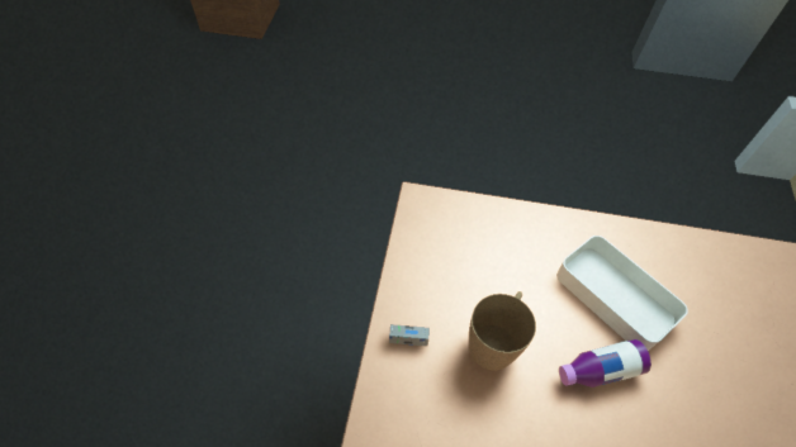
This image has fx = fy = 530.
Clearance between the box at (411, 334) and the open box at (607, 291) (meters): 0.252
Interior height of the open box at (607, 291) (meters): 0.040
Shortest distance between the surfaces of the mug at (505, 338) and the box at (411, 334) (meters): 0.060
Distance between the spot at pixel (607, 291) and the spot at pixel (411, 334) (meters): 0.354
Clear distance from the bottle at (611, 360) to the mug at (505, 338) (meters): 0.060
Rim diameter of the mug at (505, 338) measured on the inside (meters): 0.092
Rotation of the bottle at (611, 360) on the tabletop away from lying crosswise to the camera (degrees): 15
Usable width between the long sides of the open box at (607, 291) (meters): 0.097
